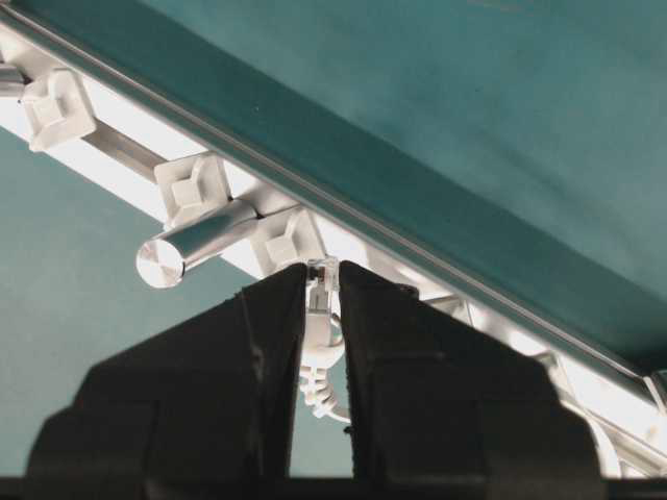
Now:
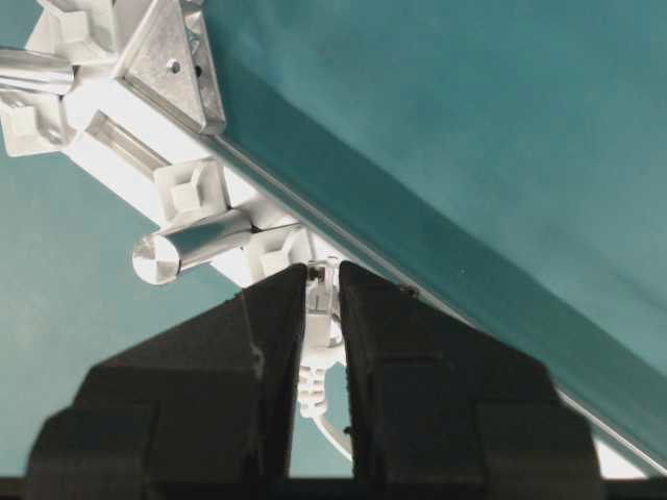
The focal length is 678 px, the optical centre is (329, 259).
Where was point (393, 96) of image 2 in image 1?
out of view
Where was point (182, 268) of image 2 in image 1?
moved
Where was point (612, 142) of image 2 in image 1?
out of view
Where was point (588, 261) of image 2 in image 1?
[363, 81]
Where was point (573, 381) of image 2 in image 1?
[369, 201]
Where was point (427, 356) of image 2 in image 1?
on the gripper
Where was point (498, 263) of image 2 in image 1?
[285, 96]
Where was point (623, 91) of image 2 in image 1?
out of view
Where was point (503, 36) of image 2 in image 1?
out of view
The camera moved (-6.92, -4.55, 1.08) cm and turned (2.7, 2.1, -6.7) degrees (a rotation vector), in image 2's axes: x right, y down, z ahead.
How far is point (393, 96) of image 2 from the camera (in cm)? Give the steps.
In image 1: out of view, so can't triangulate
Estimated depth ≈ 21.3 cm
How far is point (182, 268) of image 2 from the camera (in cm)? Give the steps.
In image 1: it moved, so can't triangulate
Estimated depth ≈ 14.9 cm
